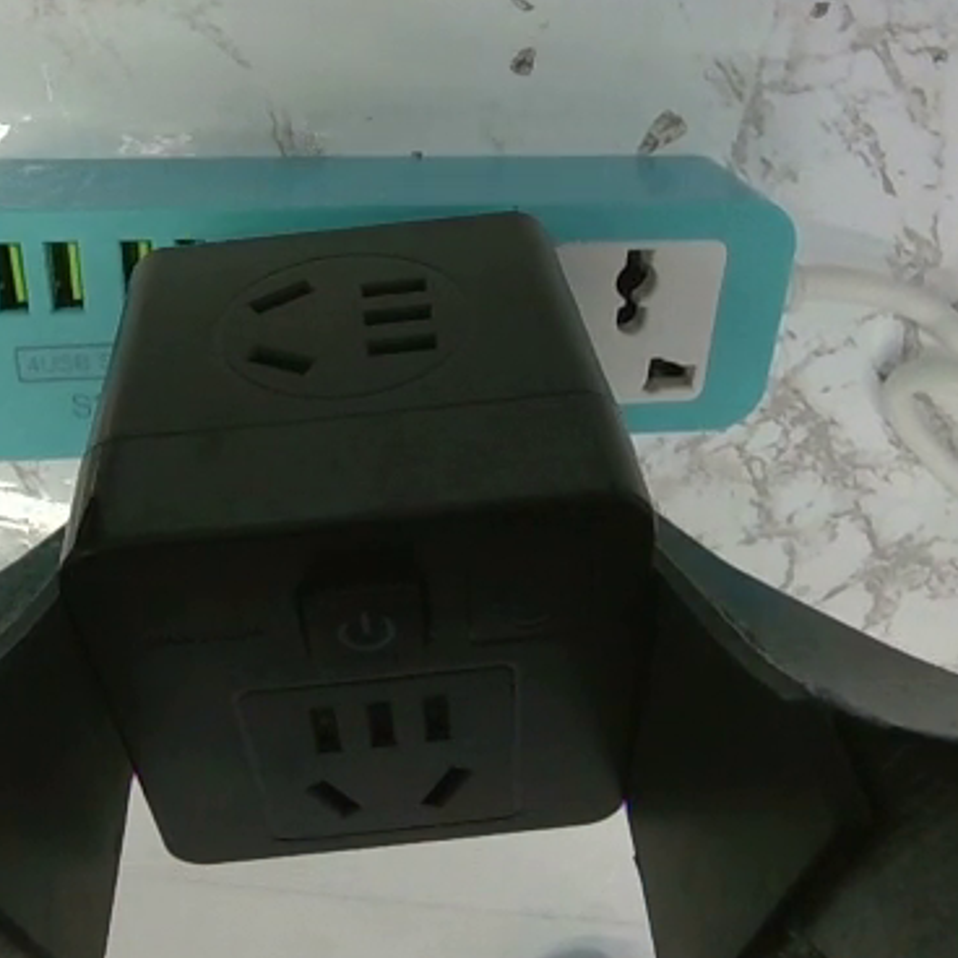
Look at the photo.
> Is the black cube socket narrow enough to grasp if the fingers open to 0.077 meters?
Yes.
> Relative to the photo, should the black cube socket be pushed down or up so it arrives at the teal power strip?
Up.
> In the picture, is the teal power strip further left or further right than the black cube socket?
Left.
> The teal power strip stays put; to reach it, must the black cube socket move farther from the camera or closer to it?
Farther.
